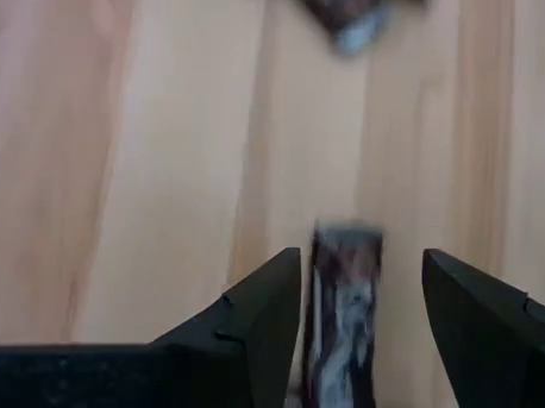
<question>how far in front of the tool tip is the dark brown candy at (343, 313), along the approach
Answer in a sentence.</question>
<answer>In the pointing direction, the distance still to close between the jaws and the dark brown candy at (343, 313) is 19 mm.</answer>
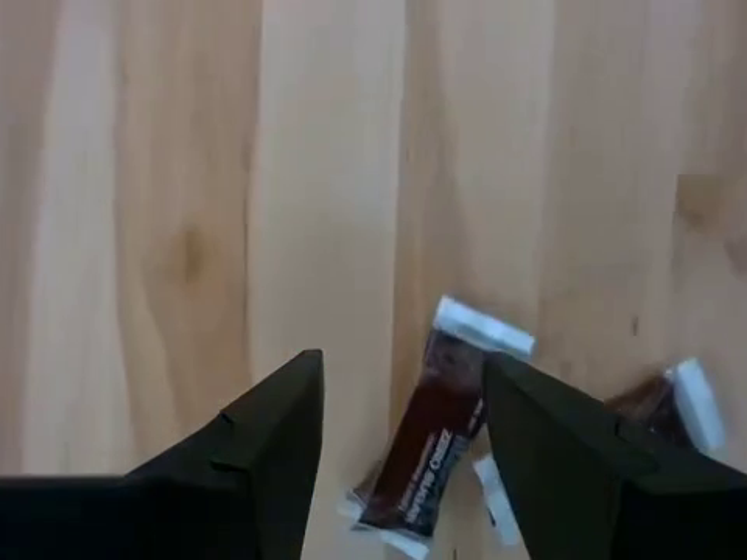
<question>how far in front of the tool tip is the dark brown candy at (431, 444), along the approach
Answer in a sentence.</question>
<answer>In the pointing direction, the distance still to close between the jaws and the dark brown candy at (431, 444) is 28 mm.</answer>
